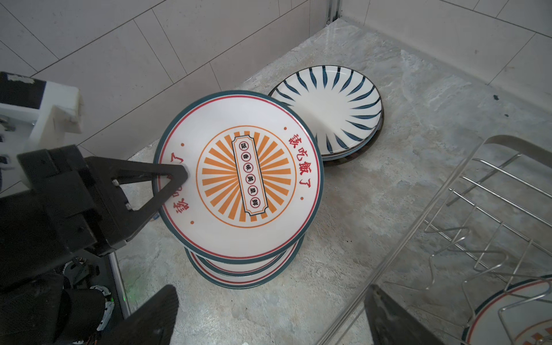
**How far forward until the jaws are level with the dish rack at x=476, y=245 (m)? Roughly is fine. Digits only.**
0.14

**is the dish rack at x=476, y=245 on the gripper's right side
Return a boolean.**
True

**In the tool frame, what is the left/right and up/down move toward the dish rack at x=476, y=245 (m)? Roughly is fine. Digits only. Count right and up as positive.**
[0.28, -0.10]

